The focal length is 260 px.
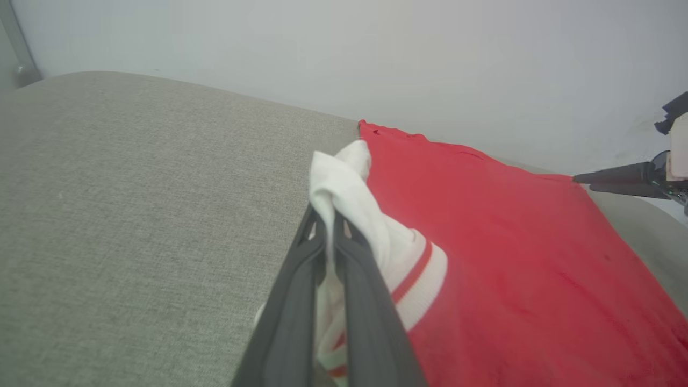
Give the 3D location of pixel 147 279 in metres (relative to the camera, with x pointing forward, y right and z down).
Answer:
(0.151, -0.115, 0.056)

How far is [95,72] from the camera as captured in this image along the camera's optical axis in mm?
357

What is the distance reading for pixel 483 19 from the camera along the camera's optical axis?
0.472 meters

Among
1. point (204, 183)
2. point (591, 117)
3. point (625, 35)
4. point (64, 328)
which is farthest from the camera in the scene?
point (591, 117)

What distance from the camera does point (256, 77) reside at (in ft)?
1.787

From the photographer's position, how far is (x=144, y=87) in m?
0.331

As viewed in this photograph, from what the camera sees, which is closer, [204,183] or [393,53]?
[204,183]

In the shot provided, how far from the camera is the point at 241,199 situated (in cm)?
21.2

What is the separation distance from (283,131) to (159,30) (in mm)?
409

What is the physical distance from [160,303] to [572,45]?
0.742 metres

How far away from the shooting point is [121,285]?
0.145 m

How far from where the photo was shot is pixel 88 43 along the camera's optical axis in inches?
19.89

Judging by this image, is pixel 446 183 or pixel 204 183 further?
pixel 446 183

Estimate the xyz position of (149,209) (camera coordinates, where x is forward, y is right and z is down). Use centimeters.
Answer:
(18.5, -13.8, 1.8)

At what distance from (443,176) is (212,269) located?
0.885 feet

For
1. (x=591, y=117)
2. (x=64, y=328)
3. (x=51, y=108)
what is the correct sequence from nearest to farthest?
1. (x=64, y=328)
2. (x=51, y=108)
3. (x=591, y=117)

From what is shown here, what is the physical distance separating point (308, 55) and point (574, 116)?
61.5cm

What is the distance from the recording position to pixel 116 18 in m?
0.479

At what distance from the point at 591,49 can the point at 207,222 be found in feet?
2.413

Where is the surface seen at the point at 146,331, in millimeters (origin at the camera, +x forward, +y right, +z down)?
(132, -102, 77)

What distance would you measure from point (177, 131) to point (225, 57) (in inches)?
13.11

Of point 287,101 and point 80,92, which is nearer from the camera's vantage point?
point 80,92

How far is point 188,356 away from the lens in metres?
0.129
